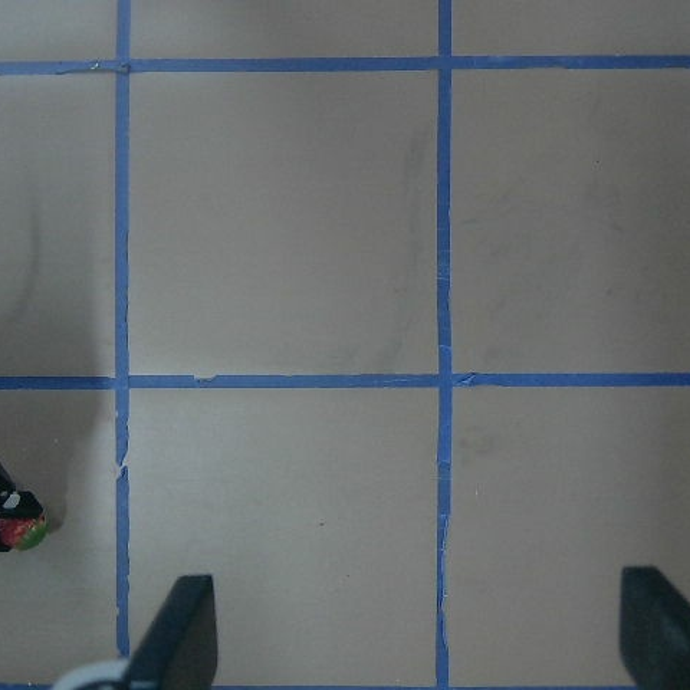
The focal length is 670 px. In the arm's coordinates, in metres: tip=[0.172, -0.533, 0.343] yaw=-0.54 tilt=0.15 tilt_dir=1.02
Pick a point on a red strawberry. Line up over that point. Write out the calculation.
Red strawberry: at (20, 535)
Where the gripper would land: (385, 445)
Offset right in the picture ≈ -0.248 m
Offset up in the picture ≈ -0.051 m
Picture right, in the arm's axes = (cos(yaw), sin(yaw)) = (cos(-0.54), sin(-0.54)) = (0.858, -0.514)
Picture up, in the arm's axes = (-sin(yaw), cos(yaw)) = (0.514, 0.858)
Move = offset right × picture right + offset up × picture up = -0.248 × (0.858, -0.514) + (-0.051) × (0.514, 0.858) = (-0.239, 0.084) m
Target = tip + move = (0.172, -0.533) + (-0.239, 0.084) = (-0.067, -0.449) m
Distance to move = √((-0.239)² + 0.084²) = 0.253 m
Lined up to begin with (within 0.02 m)? 0.253 ≥ 0.02, so no
